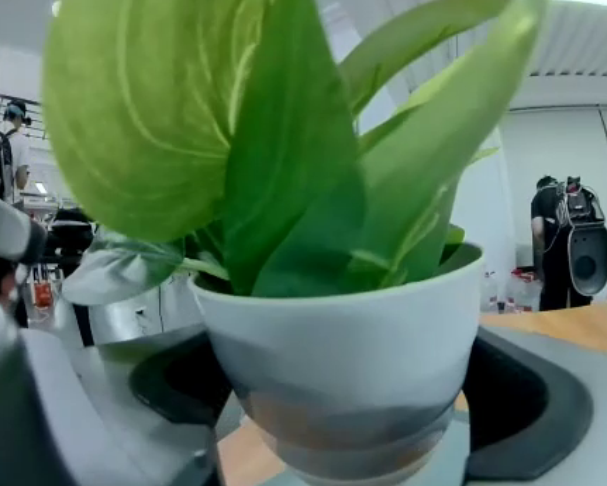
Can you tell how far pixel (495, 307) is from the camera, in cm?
177.5
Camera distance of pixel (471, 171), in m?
1.965
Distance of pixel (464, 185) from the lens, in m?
2.035
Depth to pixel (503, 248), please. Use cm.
179.9
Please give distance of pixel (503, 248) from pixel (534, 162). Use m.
1.226
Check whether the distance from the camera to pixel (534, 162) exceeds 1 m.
Yes.
